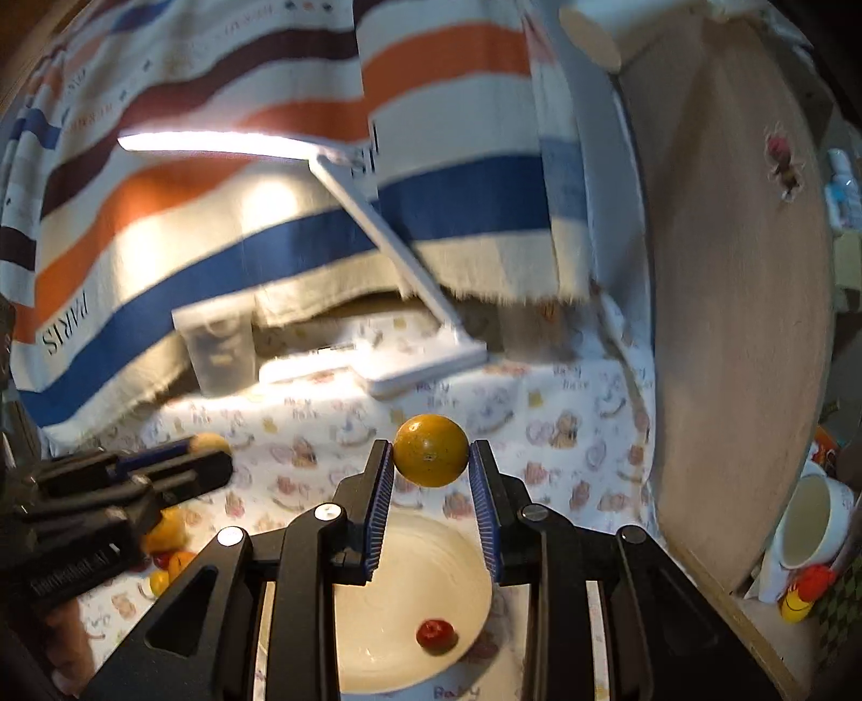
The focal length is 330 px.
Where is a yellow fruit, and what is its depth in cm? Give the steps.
Location: (429, 446)
Opposite edges: (393, 450), (468, 450)
Apparent span = 468 - 393 = 75 px
Physical span ~ 2.7 cm
Depth = focal length * physical span / apparent span = 330 * 2.7 / 75 = 11.9 cm
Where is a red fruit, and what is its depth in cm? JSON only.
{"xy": [435, 633], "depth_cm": 16.5}
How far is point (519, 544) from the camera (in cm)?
7.2
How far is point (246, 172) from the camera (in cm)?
27.8
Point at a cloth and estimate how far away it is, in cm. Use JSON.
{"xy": [453, 101], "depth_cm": 20.0}
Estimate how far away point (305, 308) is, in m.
0.337
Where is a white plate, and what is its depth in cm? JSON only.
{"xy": [432, 573], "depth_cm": 23.7}
